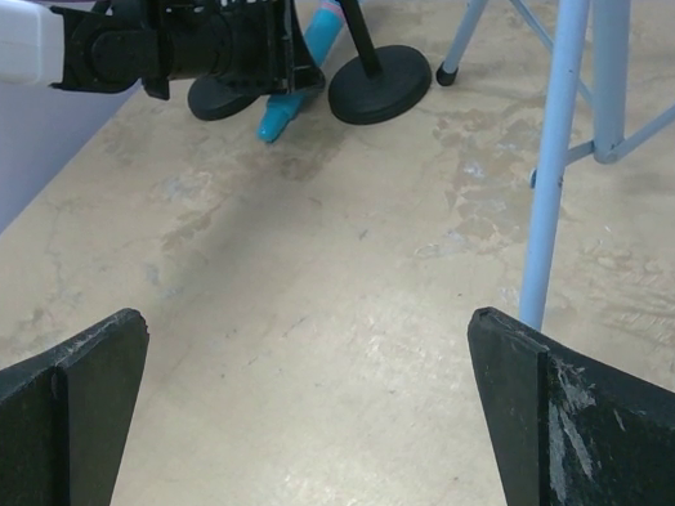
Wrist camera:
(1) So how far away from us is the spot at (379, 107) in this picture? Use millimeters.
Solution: 549
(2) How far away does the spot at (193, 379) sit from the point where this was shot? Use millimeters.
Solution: 450
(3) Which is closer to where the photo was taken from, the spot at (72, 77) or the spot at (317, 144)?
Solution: spot at (72, 77)
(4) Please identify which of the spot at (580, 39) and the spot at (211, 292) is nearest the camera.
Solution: spot at (580, 39)
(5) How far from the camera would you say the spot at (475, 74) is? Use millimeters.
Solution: 552
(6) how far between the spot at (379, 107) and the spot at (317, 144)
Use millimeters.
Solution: 72
